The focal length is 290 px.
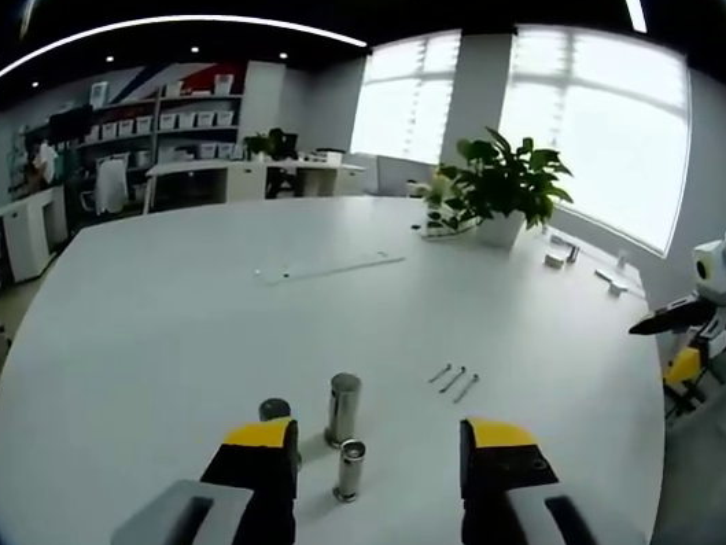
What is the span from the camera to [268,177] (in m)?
3.830

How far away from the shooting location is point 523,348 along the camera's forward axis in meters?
0.350

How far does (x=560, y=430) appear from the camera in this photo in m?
0.214

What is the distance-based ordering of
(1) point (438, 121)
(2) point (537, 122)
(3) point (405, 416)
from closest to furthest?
(3) point (405, 416), (2) point (537, 122), (1) point (438, 121)

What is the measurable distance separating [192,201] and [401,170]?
3.198 metres

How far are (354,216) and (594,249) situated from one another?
1534 mm

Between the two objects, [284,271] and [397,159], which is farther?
[397,159]

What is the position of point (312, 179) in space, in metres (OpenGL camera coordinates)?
(-0.659, 1.216, -3.611)

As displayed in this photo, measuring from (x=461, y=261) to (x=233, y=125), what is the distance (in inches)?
202.96

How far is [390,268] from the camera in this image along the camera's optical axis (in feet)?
1.763

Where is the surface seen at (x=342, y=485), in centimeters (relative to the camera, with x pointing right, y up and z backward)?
(-1.4, -13.4, -14.8)

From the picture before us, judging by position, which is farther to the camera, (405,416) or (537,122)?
(537,122)

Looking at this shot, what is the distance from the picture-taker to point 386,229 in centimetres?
78.3

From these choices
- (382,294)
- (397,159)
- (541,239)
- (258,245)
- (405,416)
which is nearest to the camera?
(405,416)

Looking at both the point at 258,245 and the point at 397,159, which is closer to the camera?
the point at 258,245

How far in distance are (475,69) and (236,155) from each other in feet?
9.952

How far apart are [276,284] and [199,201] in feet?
13.081

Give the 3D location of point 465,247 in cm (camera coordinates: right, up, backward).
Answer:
(27.7, 7.0, -75.0)

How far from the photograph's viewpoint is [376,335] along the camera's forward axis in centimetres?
34.1

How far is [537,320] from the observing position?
0.427m

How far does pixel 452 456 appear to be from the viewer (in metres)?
0.194

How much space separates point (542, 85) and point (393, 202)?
2150mm

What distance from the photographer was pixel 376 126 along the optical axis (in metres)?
3.776
